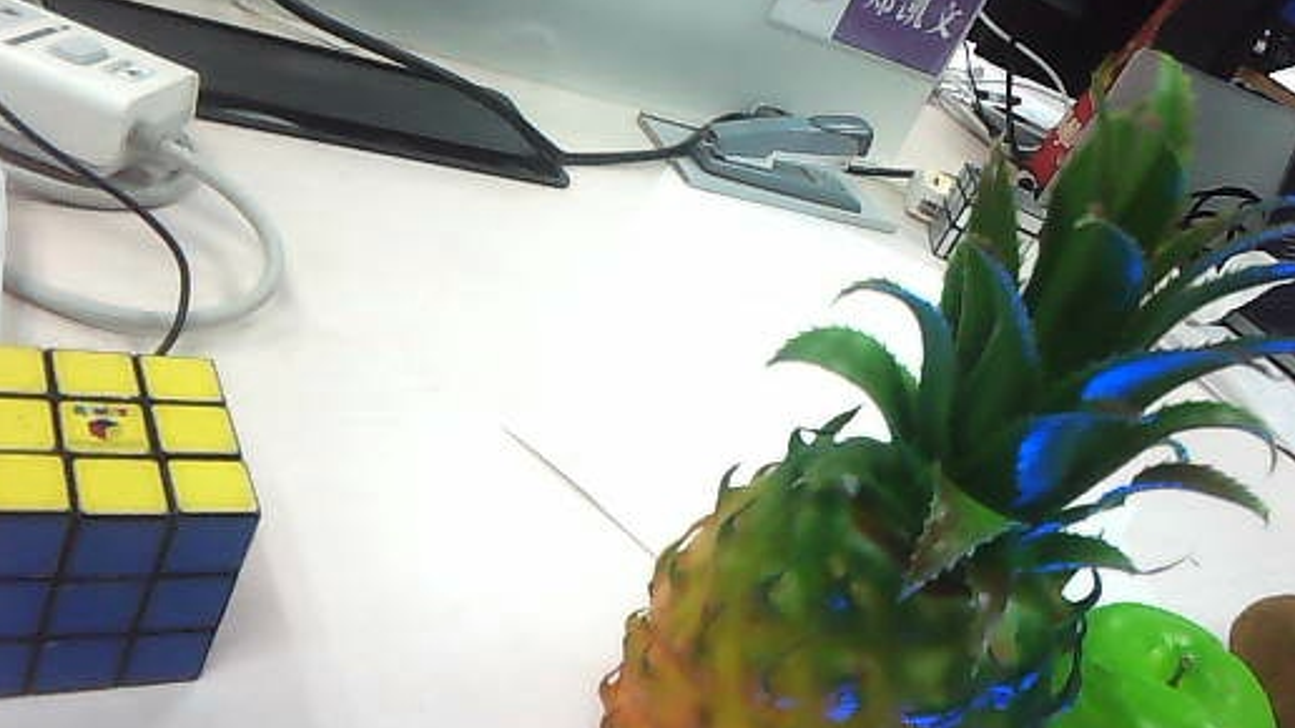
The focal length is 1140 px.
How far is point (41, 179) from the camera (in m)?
0.407
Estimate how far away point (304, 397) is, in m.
0.390
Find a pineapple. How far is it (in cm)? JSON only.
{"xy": [842, 679], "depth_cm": 24.2}
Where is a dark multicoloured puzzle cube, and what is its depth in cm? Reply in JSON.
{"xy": [101, 510], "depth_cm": 23.8}
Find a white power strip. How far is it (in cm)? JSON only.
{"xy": [101, 96], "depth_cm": 40.3}
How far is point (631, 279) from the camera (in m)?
0.571
